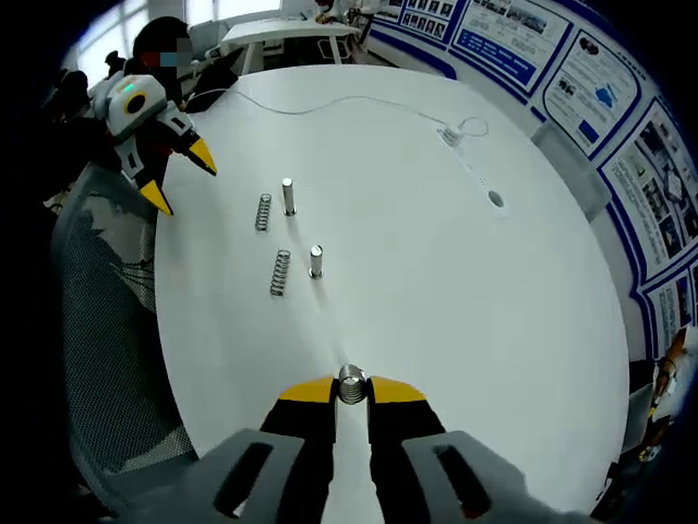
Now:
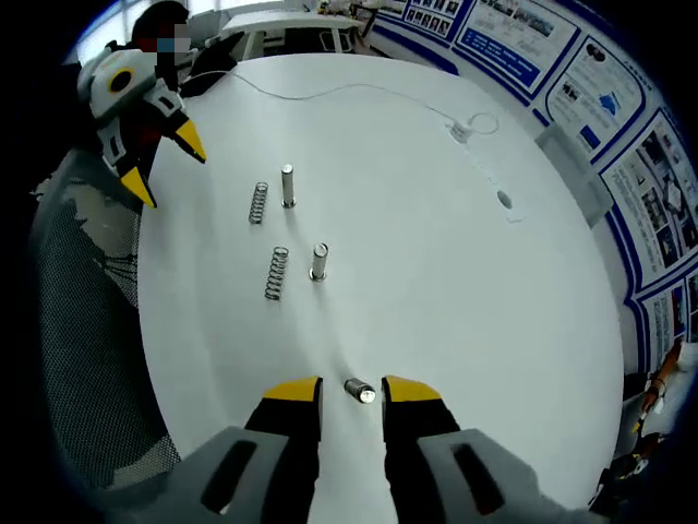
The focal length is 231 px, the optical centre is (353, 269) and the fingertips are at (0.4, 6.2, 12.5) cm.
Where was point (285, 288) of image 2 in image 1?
[288, 286]
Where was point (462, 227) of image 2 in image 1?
[453, 228]
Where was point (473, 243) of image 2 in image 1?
[464, 243]
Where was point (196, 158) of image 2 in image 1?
[208, 171]
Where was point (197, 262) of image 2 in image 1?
[210, 265]
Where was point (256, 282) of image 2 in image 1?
[262, 281]
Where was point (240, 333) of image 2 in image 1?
[249, 327]
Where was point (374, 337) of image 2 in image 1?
[370, 333]
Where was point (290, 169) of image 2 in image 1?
[290, 182]
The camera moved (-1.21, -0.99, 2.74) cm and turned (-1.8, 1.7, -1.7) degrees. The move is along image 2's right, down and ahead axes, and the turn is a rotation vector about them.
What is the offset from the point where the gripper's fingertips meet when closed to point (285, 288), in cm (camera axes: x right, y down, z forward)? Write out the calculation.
Same point in image 1: (288, 286)
Lens distortion: small
Corrected for the turn = (288, 286) rotated by (1.8, -1.7, 1.7) degrees = (280, 277)
Disparity in y = 277 - 288 = -11 px
Pixels from centre = 277 - 269 = 8 px
Depth = (focal length × move down - pixels from centre × move ahead) / disparity = (231 × (-0.99) - 8 × 2.74) / (-11) = (-228.69 - 21.92) / (-11) = -250.61 / (-11) = 22.8 cm
Right of the camera ≈ -7.0 cm
Down from the camera ≈ 1.9 cm
Offset = (right, down, depth) - fingertips = (-7.0, 1.9, 22.8) - (0.4, 6.2, 12.5) = (-7.4, -4.3, 10.3) cm
Would closing now pinch that exact spot? no
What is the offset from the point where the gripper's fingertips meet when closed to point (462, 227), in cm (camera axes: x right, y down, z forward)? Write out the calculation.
Same point in image 1: (453, 228)
Lens distortion: too large to triangulate
Estimated depth ≈ 30.5 cm
Right of the camera ≈ 15.9 cm
Down from the camera ≈ -6.1 cm
Offset = (right, down, depth) - fingertips = (15.9, -6.1, 30.5) - (0.4, 6.2, 12.5) = (15.5, -12.3, 18.0) cm
Would closing now pinch that exact spot? no
